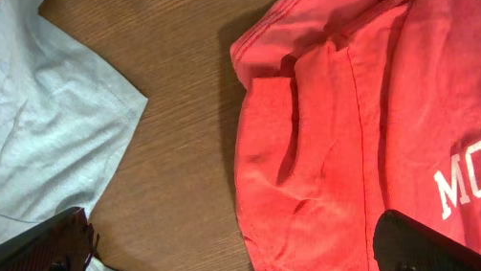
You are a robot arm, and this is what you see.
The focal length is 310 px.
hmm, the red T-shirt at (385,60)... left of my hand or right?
Looks like right.
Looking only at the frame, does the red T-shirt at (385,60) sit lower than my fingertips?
No.
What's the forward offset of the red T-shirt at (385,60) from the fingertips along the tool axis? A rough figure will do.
It's 16 cm.
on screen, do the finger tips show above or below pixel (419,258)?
The finger tips appear above pixel (419,258) in the picture.
